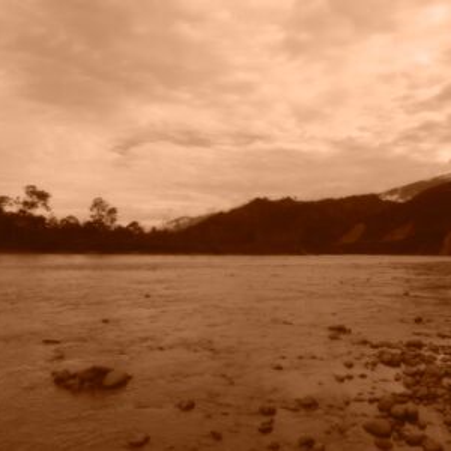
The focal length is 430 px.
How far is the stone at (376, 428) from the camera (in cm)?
304.1
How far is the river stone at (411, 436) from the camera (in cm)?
289.4
